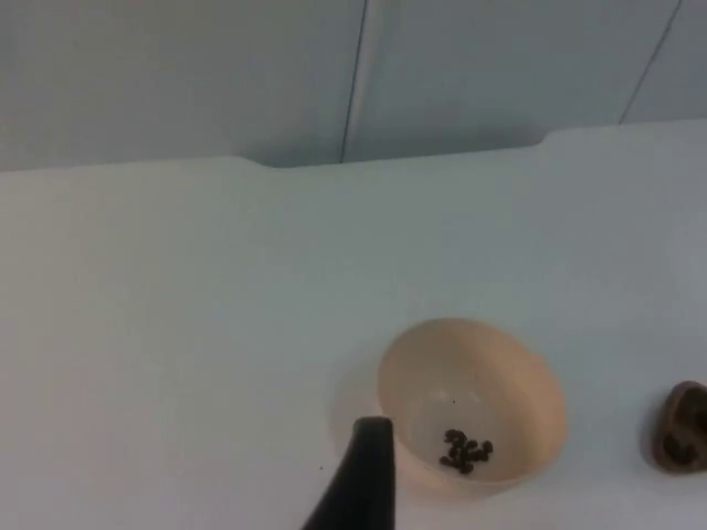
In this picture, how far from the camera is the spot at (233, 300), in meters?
About 0.616 m.
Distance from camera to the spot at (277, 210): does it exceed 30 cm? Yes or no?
Yes.
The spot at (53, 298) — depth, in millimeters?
About 587 mm.
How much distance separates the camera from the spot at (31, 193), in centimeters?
About 66.9 cm.
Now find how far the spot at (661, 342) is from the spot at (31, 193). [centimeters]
About 63.2 cm.
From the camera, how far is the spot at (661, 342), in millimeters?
About 665 mm.
